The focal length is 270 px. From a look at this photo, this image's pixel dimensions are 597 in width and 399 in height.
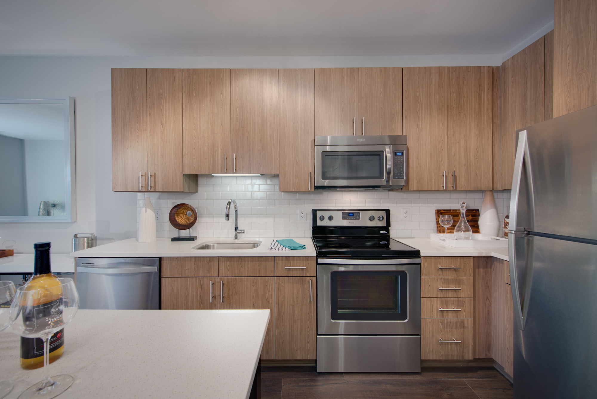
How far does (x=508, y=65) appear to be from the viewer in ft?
7.19

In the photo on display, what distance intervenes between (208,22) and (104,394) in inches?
94.5

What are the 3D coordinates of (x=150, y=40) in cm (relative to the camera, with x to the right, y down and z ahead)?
(-131, -141, 241)

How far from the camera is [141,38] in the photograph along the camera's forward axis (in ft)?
7.77

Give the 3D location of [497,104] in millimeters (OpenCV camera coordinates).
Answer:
(1685, -804, 2303)

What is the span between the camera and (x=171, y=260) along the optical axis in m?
2.01

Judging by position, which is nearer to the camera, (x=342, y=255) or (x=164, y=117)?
(x=342, y=255)

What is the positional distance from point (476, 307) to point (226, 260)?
6.14 ft

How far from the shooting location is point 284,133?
233 centimetres

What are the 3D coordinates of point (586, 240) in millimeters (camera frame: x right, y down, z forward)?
(1087, 155, 1027)

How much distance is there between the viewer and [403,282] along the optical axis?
1968 mm

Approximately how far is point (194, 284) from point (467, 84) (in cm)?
273

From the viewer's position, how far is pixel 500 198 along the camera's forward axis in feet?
8.46

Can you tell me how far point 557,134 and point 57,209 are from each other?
12.4 feet

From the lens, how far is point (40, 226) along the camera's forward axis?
2699mm

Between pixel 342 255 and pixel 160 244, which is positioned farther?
pixel 160 244

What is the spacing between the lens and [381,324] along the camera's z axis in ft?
6.40

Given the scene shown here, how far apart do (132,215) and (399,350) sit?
2.66m

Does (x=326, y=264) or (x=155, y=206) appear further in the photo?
(x=155, y=206)

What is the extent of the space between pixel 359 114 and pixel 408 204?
998 mm

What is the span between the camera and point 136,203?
8.88 feet
